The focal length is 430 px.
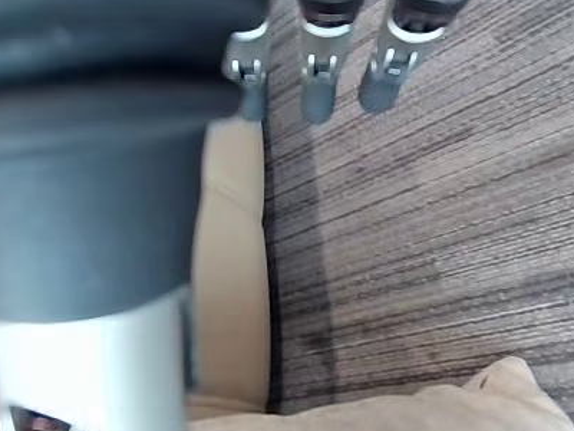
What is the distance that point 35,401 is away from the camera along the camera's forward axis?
6.6 cm

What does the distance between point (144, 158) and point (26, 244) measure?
0.79 inches

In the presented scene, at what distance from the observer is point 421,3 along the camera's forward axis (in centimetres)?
10.7

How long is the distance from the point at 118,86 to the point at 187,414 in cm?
6.6

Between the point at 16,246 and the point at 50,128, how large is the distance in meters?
0.019

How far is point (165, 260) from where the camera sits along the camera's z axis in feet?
0.214

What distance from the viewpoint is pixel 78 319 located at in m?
0.062

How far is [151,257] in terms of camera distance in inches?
2.47

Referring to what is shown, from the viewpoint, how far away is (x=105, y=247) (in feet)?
0.191

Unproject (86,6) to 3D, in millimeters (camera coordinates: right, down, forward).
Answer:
(-22, -23, 47)

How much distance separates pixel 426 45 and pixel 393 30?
0.042 ft

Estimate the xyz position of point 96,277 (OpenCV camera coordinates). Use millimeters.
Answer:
(-27, 9, 60)

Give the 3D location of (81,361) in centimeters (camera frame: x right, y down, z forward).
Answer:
(-3.2, 2.3, 6.4)

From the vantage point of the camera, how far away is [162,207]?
0.060 meters

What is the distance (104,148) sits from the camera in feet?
0.167

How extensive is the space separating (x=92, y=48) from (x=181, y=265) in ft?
0.113

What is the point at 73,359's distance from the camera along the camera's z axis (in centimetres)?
6.4
